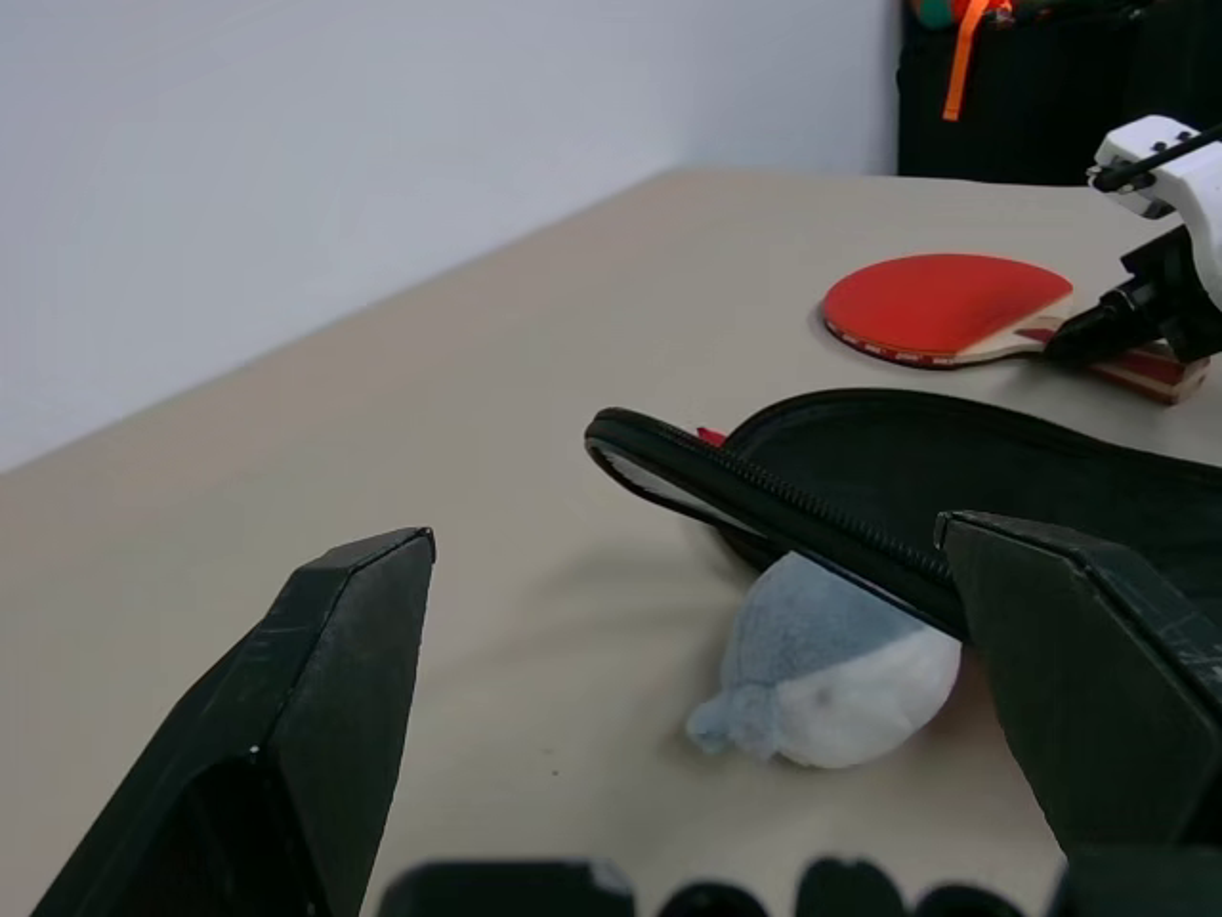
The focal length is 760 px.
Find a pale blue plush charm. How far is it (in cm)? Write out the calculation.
Position in the image: (833, 677)
Edge pixels: (731, 642), (912, 733)
Apparent size = √((912 − 731)² + (733 − 642)²) = 203 px
True size ≈ 5.4 cm
Depth = focal length × true size ÷ apparent size = 760 × 5.4 ÷ 203 = 20.2 cm
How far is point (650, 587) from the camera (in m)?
0.303
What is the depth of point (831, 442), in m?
0.359
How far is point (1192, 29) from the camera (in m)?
0.845
